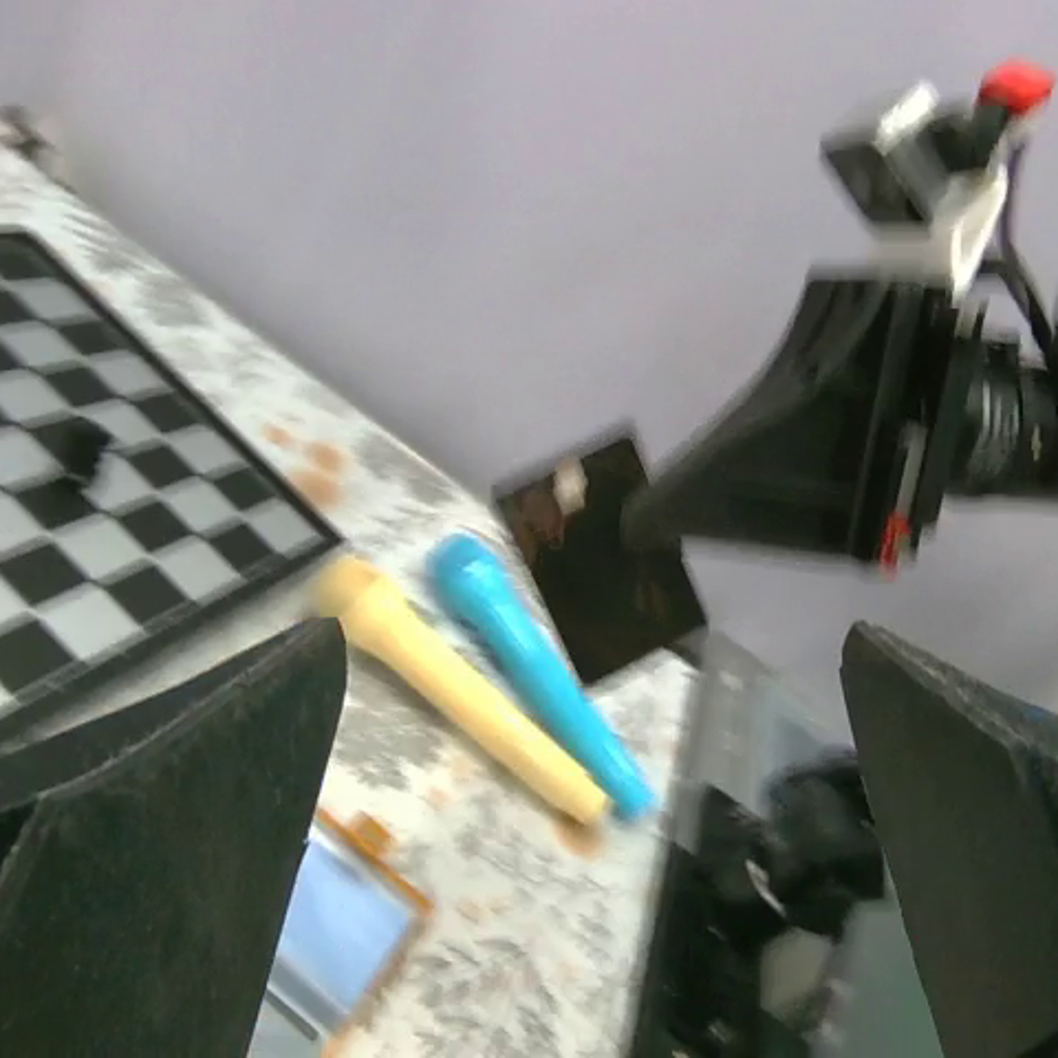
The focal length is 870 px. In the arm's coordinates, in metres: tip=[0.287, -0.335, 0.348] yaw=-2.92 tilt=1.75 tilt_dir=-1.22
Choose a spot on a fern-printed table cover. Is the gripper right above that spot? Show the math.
Fern-printed table cover: pixel (523, 968)
Where the gripper would land: below the image
Error right in the image ≈ 0.176 m
Error up in the image ≈ 0.121 m
Image right, in the arm's axes = (cos(yaw), sin(yaw)) = (cos(-2.92), sin(-2.92)) = (-0.976, -0.220)
Image up, in the arm's axes = (-sin(yaw), cos(yaw)) = (0.220, -0.976)
Move = error right × image right + error up × image up = 0.176 × (-0.976, -0.220) + 0.121 × (0.220, -0.976) = (-0.145, -0.157) m
Target = tip + move = (0.287, -0.335) + (-0.145, -0.157) = (0.142, -0.492) m
Distance to move = √((-0.145)² + (-0.157)²) = 0.214 m
Lined up (within 0.02 m)? 0.214 ≥ 0.02, so no
